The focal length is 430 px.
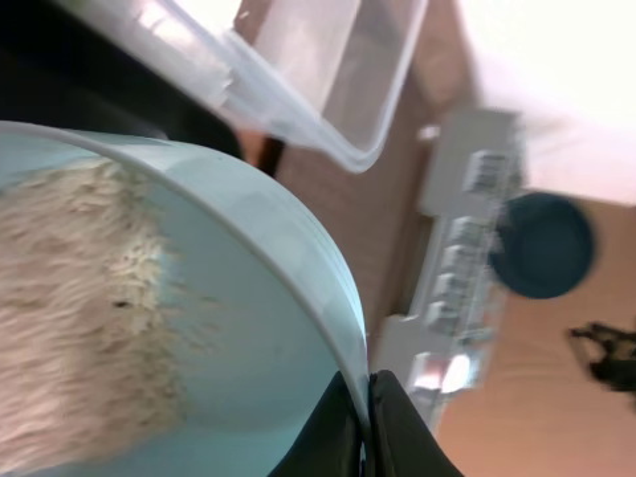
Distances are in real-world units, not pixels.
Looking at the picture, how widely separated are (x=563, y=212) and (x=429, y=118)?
1.246ft

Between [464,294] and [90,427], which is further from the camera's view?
[464,294]

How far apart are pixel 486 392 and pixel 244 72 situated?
1147mm

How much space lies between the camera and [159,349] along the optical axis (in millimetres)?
144

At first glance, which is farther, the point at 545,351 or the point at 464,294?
the point at 545,351

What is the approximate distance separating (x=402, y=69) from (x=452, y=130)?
1.394 ft

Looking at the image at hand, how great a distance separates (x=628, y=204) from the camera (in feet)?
3.35

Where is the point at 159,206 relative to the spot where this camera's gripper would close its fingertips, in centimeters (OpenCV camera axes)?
(-5.4, -4.3, 3.4)

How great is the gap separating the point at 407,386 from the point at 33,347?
50.3 cm

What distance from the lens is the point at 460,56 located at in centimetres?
61.6

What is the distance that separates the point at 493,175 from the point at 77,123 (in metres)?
0.51

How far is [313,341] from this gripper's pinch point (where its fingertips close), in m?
0.03

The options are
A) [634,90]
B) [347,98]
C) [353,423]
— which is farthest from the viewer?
[634,90]

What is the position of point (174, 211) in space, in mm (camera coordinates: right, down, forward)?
(-41, -8, 128)

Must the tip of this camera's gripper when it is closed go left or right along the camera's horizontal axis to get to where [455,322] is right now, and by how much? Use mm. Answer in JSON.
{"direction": "right", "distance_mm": 173}

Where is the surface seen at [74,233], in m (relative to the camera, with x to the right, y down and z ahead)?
(-0.069, -0.001, 0.129)

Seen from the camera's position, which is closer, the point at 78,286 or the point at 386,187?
the point at 78,286

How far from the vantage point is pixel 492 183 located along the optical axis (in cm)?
56.2

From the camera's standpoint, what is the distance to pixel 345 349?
79 millimetres

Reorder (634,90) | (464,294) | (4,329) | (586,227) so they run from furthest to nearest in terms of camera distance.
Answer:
(586,227)
(634,90)
(464,294)
(4,329)

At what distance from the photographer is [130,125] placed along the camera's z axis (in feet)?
0.67

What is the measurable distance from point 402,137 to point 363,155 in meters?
0.32

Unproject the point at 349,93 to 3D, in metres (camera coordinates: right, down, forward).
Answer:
(0.016, -0.072, 0.212)

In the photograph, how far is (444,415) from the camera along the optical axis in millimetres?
1111

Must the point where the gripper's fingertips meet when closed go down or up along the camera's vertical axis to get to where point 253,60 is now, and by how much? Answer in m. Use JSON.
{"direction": "up", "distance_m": 0.084}

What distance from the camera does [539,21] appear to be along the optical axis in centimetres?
53.1

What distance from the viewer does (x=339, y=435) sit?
6.5 centimetres
